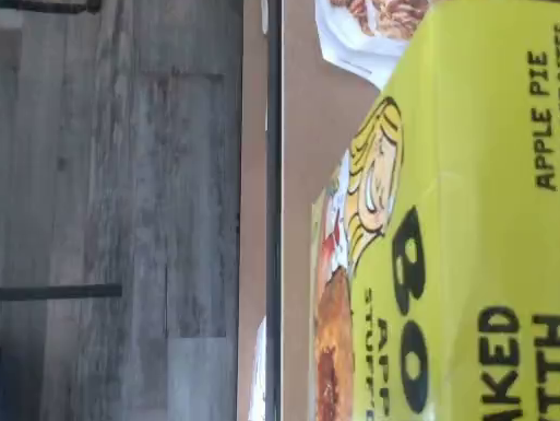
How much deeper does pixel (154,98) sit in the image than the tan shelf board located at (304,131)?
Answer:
Pixel (154,98) is more remote from the camera than the tan shelf board located at (304,131) by 76.3cm.
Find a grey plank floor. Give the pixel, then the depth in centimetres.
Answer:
(90,186), 100.4cm
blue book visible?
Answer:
No
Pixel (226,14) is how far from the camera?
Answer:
The depth at pixel (226,14) is 110.8cm.
